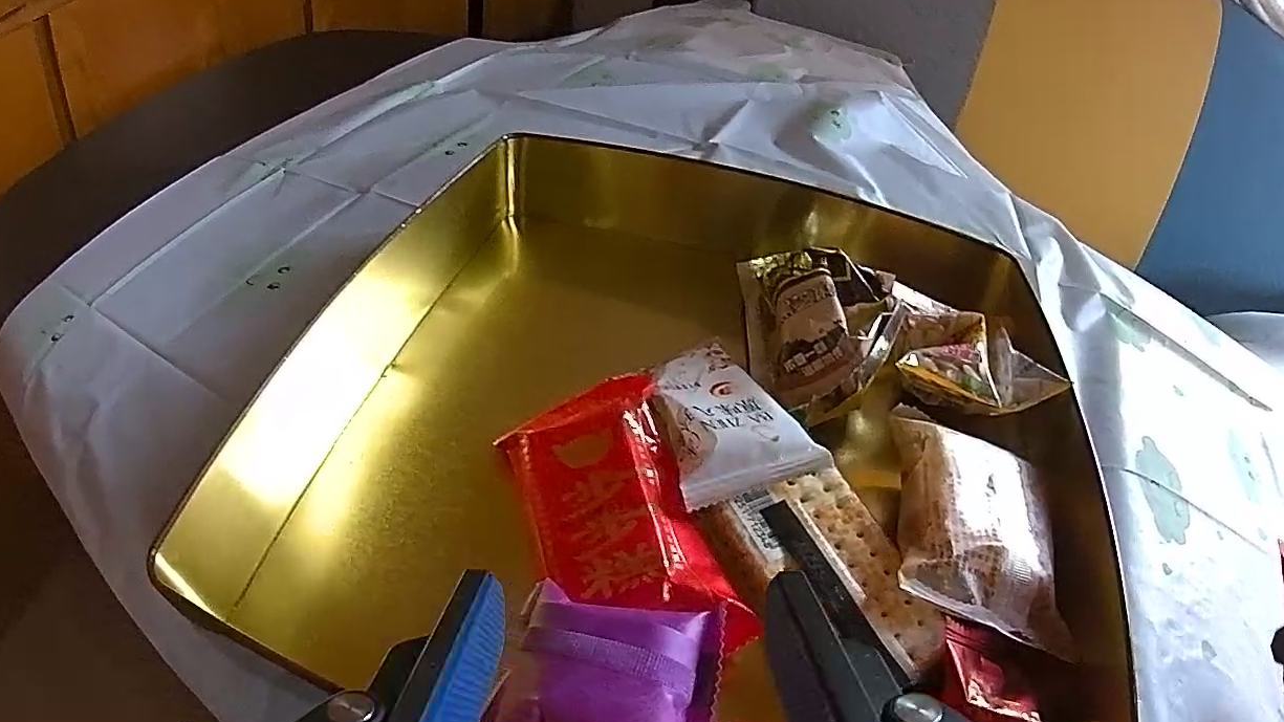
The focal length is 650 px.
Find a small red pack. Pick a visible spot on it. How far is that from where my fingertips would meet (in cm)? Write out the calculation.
Where the fingertips would meet: pixel (631, 580), depth ≈ 13.1 cm
Small red pack: pixel (596, 477), depth ≈ 20.2 cm
Ahead = object depth - fingertip depth = 20.2 - 13.1 = 7.1 cm
Right of the fingertips ≈ -1.1 cm
Down from the fingertips ≈ -1.4 cm
Distance = √(ahead² + right² + down²) = √(7.1² + (-1.1)² + (-1.4)²) = 7.3 cm
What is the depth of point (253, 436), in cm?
17.5
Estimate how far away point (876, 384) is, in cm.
25.3
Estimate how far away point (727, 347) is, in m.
0.28
